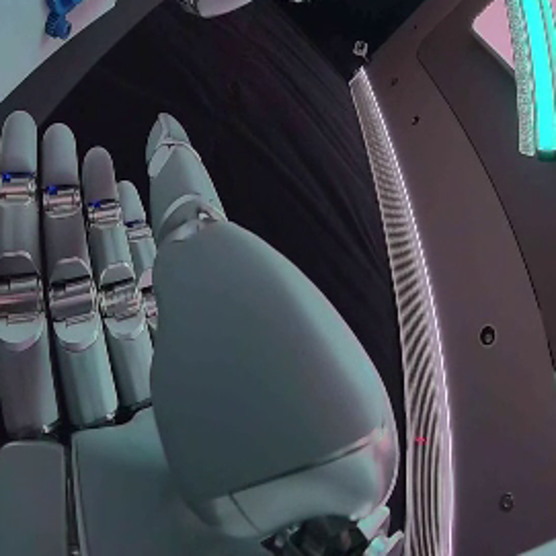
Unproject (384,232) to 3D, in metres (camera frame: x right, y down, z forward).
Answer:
(0.791, -0.246, 1.979)

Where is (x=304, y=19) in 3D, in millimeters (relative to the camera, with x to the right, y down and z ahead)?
(365, -1971, 2216)

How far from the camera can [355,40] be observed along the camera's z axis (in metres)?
2.42

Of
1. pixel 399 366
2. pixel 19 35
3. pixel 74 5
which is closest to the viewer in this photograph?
pixel 19 35

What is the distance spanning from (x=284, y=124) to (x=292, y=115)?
0.14m

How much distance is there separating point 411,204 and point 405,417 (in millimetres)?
1130

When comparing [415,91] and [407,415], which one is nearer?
[407,415]

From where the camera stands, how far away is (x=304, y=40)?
7.034 ft

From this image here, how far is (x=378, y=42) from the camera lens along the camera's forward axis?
245.7 cm

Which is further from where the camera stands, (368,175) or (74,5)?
(368,175)

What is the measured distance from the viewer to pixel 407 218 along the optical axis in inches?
73.72

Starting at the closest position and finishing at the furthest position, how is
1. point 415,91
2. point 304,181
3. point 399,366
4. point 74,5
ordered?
point 74,5 < point 304,181 < point 399,366 < point 415,91

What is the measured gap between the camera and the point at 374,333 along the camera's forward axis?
1.42 meters

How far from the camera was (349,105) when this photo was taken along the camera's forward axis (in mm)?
2450

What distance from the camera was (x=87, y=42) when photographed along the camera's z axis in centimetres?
25.7

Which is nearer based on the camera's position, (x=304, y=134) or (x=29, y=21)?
(x=29, y=21)

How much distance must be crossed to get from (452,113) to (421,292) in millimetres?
1117

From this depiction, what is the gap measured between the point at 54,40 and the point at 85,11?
0.06 m

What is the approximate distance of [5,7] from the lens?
0.274 feet

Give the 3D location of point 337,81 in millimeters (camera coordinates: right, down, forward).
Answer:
(656, -1521, 2450)

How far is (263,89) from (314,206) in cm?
53.1

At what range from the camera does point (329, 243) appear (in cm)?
129.1

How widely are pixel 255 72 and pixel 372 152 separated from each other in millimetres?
1391
